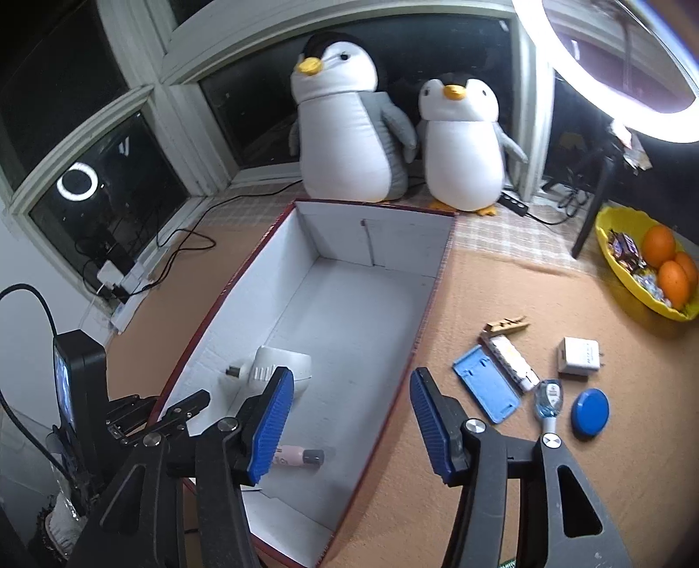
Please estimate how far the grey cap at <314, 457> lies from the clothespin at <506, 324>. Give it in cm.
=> about 23.3 cm
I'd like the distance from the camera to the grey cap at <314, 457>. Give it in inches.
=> about 8.7 in
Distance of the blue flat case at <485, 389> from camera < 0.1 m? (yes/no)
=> no
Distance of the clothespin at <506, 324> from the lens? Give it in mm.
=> about 247 mm
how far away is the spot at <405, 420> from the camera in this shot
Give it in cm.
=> about 23.7 cm
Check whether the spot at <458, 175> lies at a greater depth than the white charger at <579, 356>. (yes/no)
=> yes
